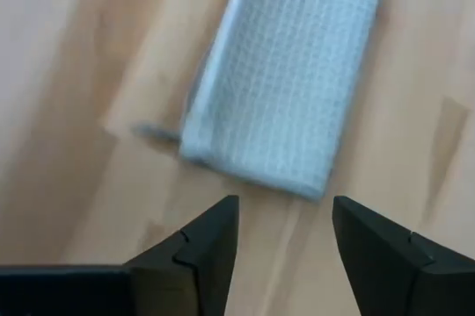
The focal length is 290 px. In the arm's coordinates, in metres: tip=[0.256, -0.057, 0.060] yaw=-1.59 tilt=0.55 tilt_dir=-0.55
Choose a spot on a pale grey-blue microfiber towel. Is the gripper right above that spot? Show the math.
Pale grey-blue microfiber towel: pixel (272, 96)
Spot straight below the gripper: (244, 204)
Error right in the picture ≈ 0.020 m
Error up in the picture ≈ 0.075 m
Picture right, in the arm's axes = (cos(yaw), sin(yaw)) = (cos(-1.59), sin(-1.59)) = (-0.019, -1.000)
Picture up, in the arm's axes = (-sin(yaw), cos(yaw)) = (1.000, -0.019)
Move = error right × picture right + error up × picture up = 0.020 × (-0.019, -1.000) + 0.075 × (1.000, -0.019) = (0.075, -0.021) m
Goal = tip + move = (0.256, -0.057) + (0.075, -0.021) = (0.331, -0.078) m
Length of the move = √(0.075² + (-0.021)²) = 0.078 m
Lined up (within 0.02 m)? 0.078 ≥ 0.02, so no
